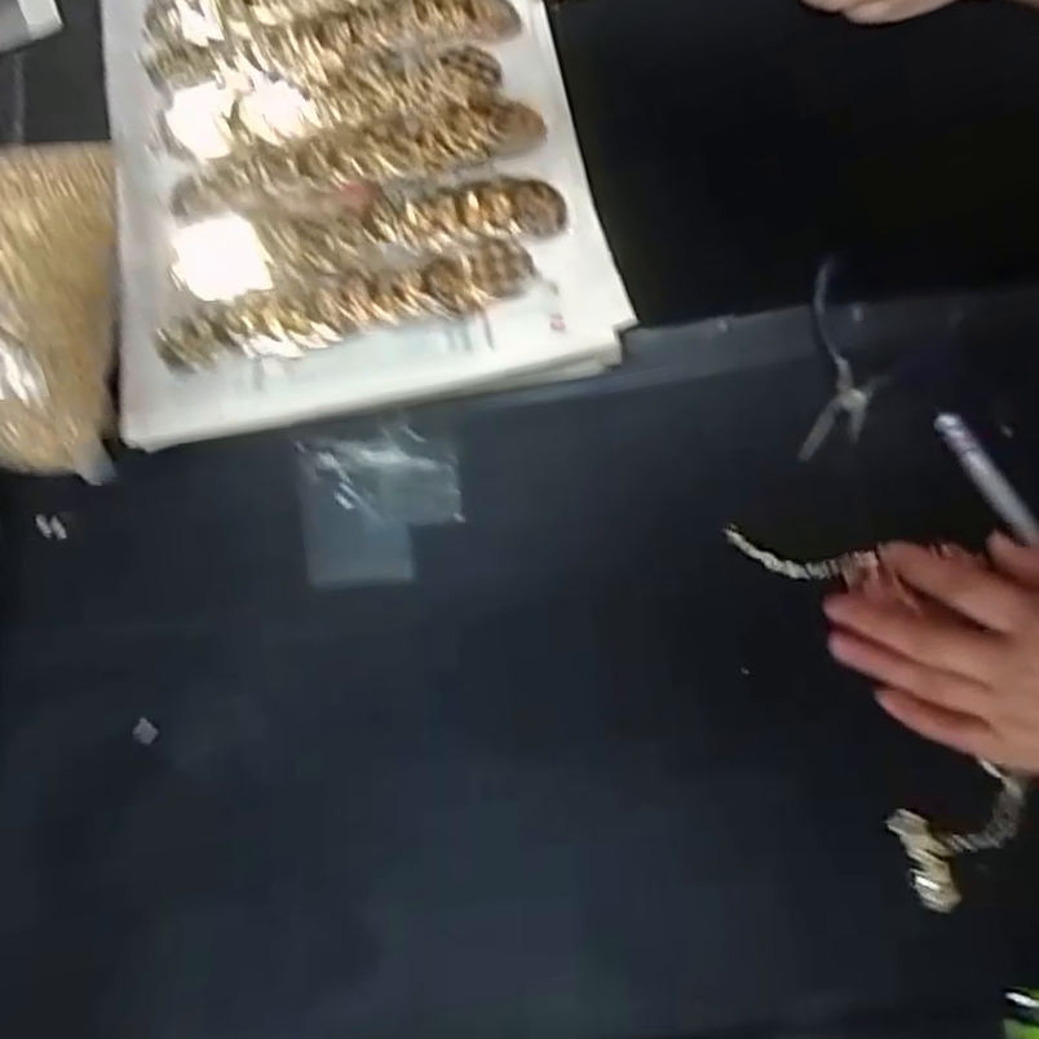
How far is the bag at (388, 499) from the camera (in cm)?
47.3
